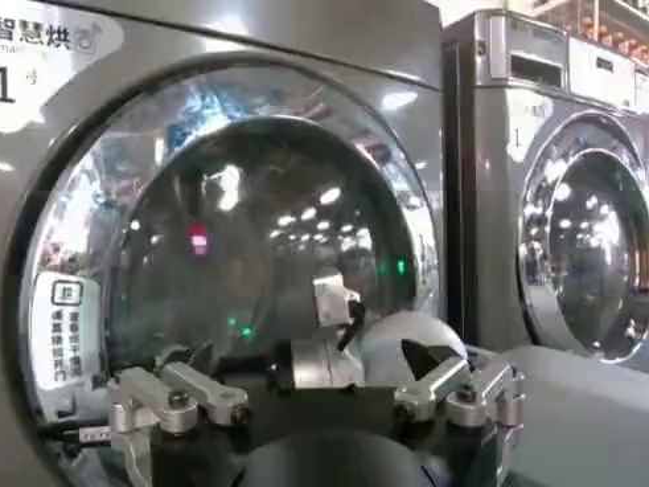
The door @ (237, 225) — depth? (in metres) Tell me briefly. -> 0.513 m or so.
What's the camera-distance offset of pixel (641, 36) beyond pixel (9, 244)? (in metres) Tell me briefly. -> Estimated 2.128 m.
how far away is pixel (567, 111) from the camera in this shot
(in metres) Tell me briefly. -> That's 0.862 m.
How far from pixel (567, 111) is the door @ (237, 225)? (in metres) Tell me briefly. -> I get 0.701 m.
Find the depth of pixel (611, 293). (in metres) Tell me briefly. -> It's 1.025 m away.
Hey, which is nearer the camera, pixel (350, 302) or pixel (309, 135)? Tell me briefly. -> Pixel (350, 302) is in front.
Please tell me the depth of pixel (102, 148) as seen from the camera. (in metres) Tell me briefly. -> I'd estimate 0.405 m.
